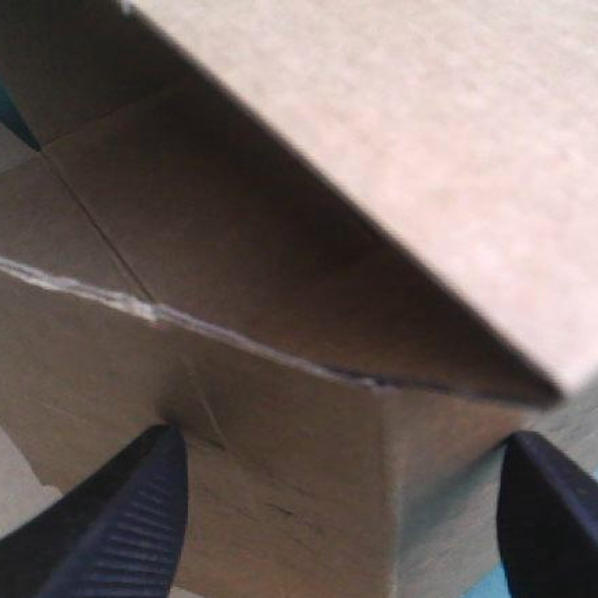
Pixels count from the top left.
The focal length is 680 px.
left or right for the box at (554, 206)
Right.

